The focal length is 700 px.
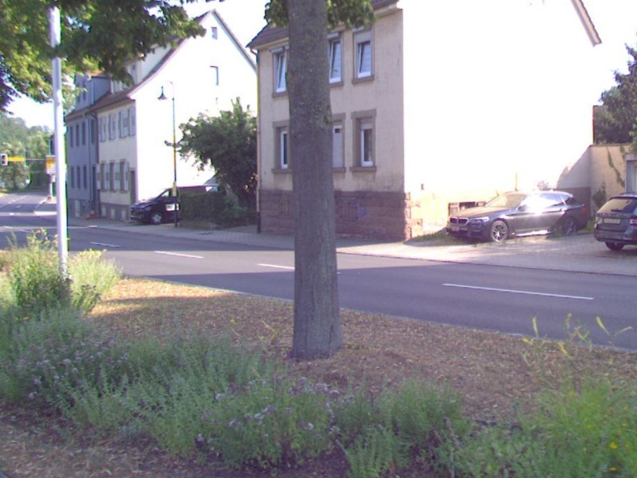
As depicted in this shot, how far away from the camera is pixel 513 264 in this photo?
15933 mm

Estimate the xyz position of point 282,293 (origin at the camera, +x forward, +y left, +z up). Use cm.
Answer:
(1191, 54, -86)

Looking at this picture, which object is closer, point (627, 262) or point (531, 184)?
point (627, 262)

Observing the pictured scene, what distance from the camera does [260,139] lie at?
28.5m

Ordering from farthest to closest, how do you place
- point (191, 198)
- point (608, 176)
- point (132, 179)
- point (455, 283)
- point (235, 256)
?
1. point (132, 179)
2. point (191, 198)
3. point (608, 176)
4. point (235, 256)
5. point (455, 283)

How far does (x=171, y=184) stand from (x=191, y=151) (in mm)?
8499

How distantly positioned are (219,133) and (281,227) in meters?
8.38

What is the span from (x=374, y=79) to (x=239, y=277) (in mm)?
9561

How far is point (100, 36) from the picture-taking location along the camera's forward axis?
5973 millimetres

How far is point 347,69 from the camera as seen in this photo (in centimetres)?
2331

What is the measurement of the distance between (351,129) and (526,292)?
13046mm

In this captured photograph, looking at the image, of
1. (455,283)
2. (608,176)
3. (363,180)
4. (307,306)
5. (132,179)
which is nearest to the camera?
(307,306)

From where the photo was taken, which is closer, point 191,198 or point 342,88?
point 342,88

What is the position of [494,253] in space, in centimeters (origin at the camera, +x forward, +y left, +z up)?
(1804, -461, -38)

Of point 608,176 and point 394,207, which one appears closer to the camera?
point 394,207

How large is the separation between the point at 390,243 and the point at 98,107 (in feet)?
107

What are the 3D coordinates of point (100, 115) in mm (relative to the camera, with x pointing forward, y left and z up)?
(47949, 13673, 7784)

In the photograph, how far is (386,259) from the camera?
62.1 ft

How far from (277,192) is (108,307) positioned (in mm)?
17767

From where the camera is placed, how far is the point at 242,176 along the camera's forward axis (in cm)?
3453

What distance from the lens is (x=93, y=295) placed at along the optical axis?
930 centimetres

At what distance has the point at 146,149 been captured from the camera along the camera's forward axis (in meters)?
41.2

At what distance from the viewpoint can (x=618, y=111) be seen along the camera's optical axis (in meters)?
43.8
